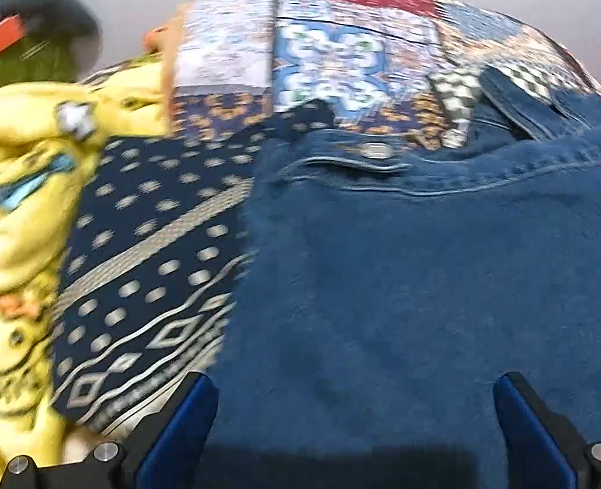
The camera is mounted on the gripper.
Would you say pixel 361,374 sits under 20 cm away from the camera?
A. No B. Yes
B
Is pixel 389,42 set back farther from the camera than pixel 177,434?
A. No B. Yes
B
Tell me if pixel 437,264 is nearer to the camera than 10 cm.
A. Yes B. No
B
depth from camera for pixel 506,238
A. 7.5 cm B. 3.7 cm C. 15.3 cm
C
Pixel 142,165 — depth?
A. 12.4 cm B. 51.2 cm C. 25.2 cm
C
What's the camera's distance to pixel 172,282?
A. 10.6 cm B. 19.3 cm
B
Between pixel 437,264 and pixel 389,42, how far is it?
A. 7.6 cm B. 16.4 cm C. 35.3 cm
C
